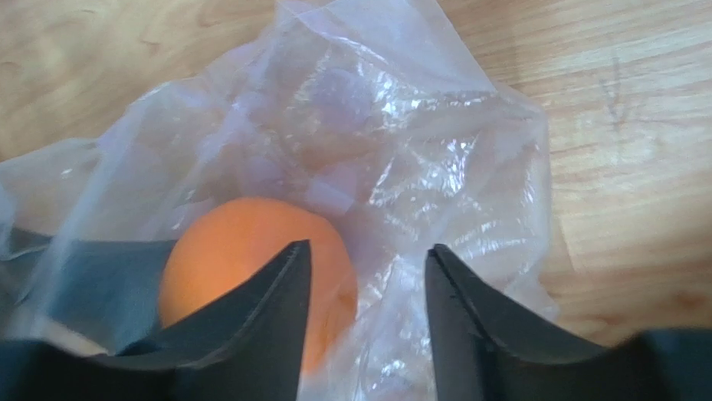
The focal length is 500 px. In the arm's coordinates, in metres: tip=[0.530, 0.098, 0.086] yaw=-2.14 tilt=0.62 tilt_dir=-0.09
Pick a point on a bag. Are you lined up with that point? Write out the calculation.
Bag: at (424, 152)
Going straight down, the gripper lands at: (409, 192)
Gap right in the image ≈ 0.005 m
Gap up in the image ≈ 0.016 m
Image right, in the arm's axes = (cos(yaw), sin(yaw)) = (cos(-2.14), sin(-2.14)) = (-0.539, -0.842)
Image up, in the arm's axes = (-sin(yaw), cos(yaw)) = (0.842, -0.539)
Move = gap right × image right + gap up × image up = 0.005 × (-0.539, -0.842) + 0.016 × (0.842, -0.539) = (0.011, -0.013) m
Target = tip + move = (0.530, 0.098) + (0.011, -0.013) = (0.541, 0.085) m
Distance to move = √(0.011² + (-0.013)²) = 0.017 m
Lined up (within 0.02 m)? 0.017 < 0.02, so yes
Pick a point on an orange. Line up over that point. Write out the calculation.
Orange: at (228, 254)
Going straight down, the gripper lands at: (409, 192)
Gap right in the image ≈ -0.051 m
Gap up in the image ≈ -0.010 m
Image right, in the arm's axes = (cos(yaw), sin(yaw)) = (cos(-2.14), sin(-2.14)) = (-0.539, -0.842)
Image up, in the arm's axes = (-sin(yaw), cos(yaw)) = (0.842, -0.539)
Move = gap right × image right + gap up × image up = -0.051 × (-0.539, -0.842) + (-0.010) × (0.842, -0.539) = (0.019, 0.048) m
Target = tip + move = (0.530, 0.098) + (0.019, 0.048) = (0.549, 0.146) m
Distance to move = √(0.019² + 0.048²) = 0.052 m
Lined up already (within 0.02 m)? 0.052 ≥ 0.02, so no
